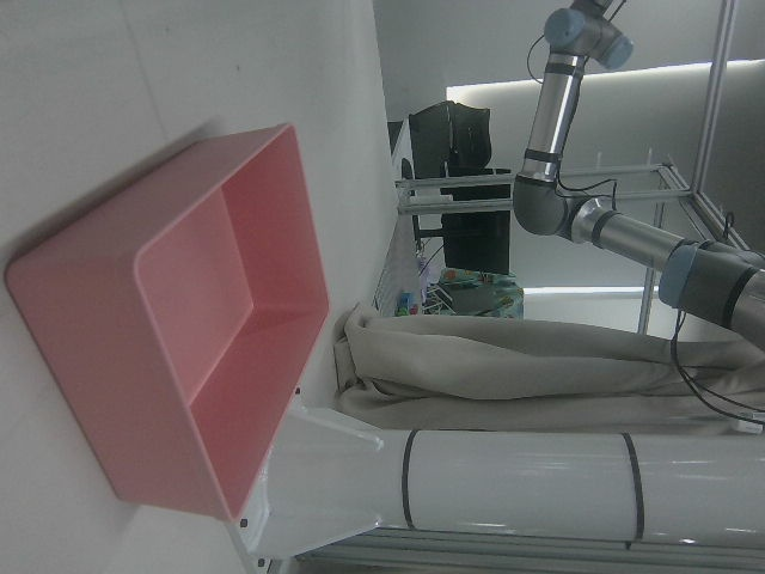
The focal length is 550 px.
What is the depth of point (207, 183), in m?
0.423
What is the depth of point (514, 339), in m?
1.094
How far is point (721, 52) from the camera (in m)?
1.360
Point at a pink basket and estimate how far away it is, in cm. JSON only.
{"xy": [71, 359], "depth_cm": 36.7}
